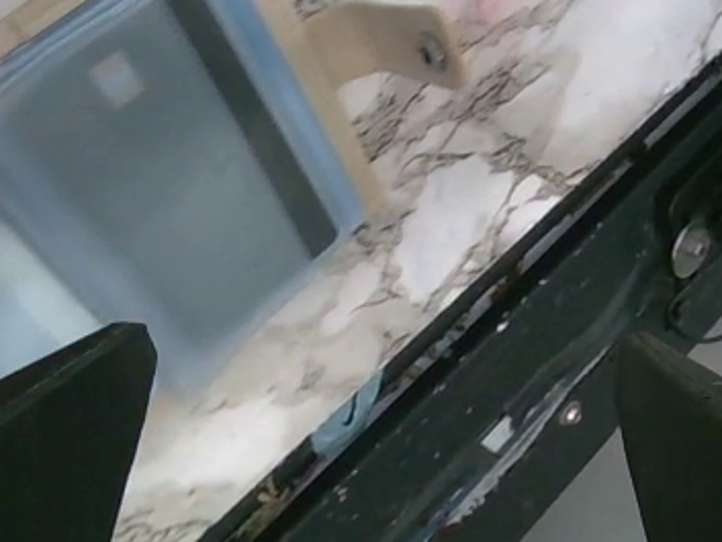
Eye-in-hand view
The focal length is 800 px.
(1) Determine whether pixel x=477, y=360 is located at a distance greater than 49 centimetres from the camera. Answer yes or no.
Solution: no
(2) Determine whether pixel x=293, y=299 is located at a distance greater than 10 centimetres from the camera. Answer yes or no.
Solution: yes
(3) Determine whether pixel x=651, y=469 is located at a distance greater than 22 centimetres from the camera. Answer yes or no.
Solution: no
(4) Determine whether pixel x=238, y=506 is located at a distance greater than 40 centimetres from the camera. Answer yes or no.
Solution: no
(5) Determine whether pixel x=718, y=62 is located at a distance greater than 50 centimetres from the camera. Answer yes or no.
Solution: no
